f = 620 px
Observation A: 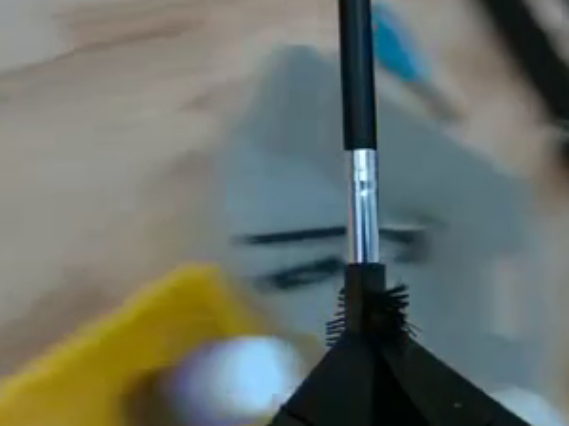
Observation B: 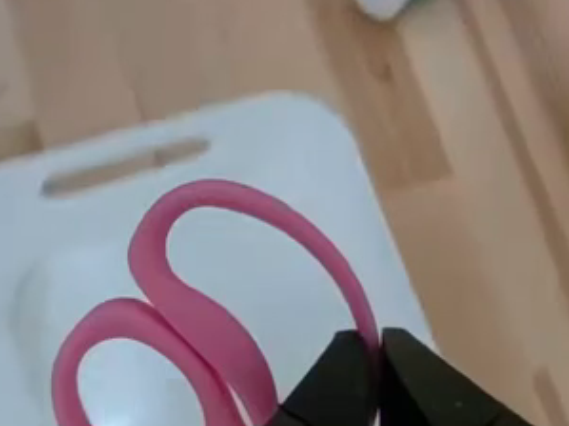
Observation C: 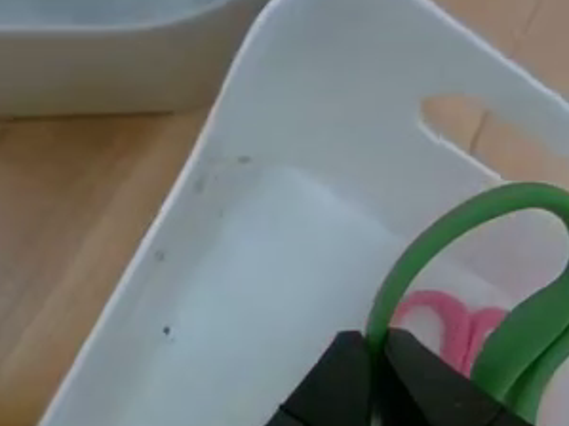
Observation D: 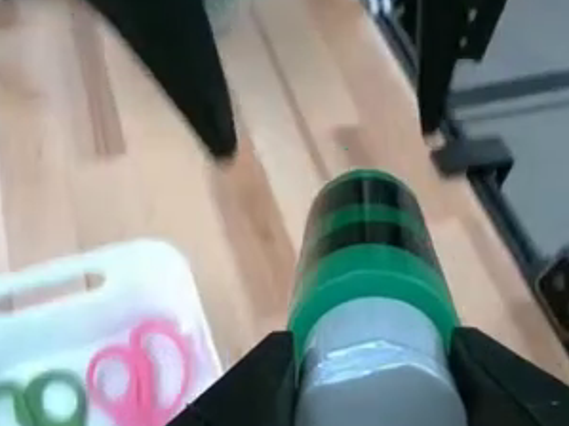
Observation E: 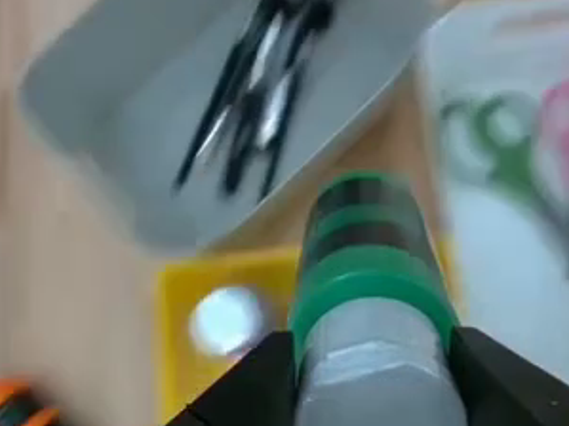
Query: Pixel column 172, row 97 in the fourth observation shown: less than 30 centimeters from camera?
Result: Yes.
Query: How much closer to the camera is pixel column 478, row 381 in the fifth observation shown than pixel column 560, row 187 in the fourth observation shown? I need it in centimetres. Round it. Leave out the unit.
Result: 143
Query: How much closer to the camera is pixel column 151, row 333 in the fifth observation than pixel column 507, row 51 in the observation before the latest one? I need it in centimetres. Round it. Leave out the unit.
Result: 142
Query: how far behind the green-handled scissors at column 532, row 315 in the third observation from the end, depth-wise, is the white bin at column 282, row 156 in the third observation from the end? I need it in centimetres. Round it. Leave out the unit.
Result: 8
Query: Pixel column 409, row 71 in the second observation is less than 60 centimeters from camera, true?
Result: Yes.
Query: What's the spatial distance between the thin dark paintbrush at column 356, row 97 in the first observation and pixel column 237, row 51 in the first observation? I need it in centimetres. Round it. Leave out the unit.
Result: 31
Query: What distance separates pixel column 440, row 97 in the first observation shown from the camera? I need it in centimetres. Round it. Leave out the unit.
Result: 51
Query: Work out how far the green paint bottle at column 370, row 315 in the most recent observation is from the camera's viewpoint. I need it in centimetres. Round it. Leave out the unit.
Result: 10
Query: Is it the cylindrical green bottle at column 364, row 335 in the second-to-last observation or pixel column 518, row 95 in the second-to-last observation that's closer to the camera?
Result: cylindrical green bottle at column 364, row 335 in the second-to-last observation
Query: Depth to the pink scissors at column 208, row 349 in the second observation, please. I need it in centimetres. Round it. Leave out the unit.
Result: 10
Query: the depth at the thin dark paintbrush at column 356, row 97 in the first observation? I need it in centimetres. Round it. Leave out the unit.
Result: 11
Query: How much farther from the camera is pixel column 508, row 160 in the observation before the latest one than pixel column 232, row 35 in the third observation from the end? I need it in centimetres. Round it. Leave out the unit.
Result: 33
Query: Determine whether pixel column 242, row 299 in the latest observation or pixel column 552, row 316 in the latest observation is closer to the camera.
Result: pixel column 242, row 299 in the latest observation
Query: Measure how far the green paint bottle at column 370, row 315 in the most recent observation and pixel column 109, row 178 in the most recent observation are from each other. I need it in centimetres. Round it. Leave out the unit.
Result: 29
